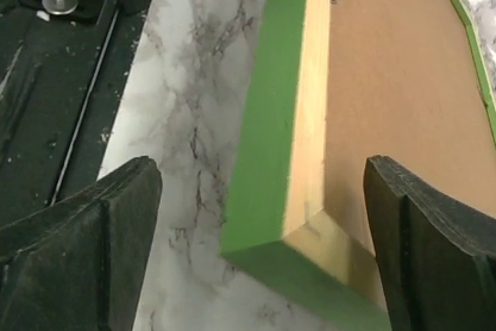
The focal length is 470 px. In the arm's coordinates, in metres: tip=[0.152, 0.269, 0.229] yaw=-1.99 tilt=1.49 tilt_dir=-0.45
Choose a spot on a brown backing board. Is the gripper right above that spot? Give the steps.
Brown backing board: at (405, 101)
Spot straight below the gripper: (261, 169)
Error right in the image ≈ 0.090 m
Error up in the image ≈ 0.075 m
Image right, in the arm's axes = (cos(yaw), sin(yaw)) = (cos(-1.99), sin(-1.99)) = (-0.407, -0.913)
Image up, in the arm's axes = (-sin(yaw), cos(yaw)) = (0.913, -0.407)
Move = error right * image right + error up * image up = 0.090 * (-0.407, -0.913) + 0.075 * (0.913, -0.407) = (0.032, -0.113) m
Goal = tip + move = (0.152, 0.269) + (0.032, -0.113) = (0.184, 0.156) m
Distance to move = sqrt(0.032^2 + (-0.113)^2) = 0.117 m
Lined up (within 0.02 m)? 0.117 >= 0.02, so no
